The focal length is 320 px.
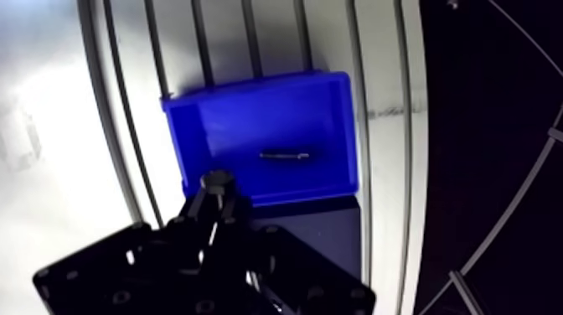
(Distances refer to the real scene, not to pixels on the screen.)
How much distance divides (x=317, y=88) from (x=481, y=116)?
4.143 feet

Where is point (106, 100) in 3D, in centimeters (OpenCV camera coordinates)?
(-19.3, -7.4, 31.9)

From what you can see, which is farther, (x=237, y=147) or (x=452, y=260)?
(x=452, y=260)

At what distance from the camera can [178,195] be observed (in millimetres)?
359

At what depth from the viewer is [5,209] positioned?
14.34 inches

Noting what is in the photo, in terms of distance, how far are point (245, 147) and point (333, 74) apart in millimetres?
133

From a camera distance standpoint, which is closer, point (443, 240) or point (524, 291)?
point (443, 240)

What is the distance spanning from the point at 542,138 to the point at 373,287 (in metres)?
1.53

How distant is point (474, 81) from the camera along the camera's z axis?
3.804ft

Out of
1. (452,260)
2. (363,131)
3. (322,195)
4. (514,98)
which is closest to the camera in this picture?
(322,195)

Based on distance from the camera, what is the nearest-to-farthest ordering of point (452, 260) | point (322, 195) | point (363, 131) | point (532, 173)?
point (322, 195) < point (363, 131) < point (532, 173) < point (452, 260)

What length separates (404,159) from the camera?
1.108ft

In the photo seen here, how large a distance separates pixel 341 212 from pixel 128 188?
0.25 metres

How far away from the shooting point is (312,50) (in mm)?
299

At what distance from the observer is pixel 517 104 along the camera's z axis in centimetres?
118.5

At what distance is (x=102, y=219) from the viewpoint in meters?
0.36

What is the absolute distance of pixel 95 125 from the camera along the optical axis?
315mm

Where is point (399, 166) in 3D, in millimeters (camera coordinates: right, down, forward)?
(135, 0, 341)

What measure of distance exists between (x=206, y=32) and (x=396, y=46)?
191 mm

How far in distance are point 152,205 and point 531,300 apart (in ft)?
8.28

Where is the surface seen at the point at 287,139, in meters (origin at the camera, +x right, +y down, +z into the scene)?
(0.010, -0.027, 0.329)

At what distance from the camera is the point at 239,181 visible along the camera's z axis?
1.022 feet

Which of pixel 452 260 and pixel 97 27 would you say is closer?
pixel 97 27
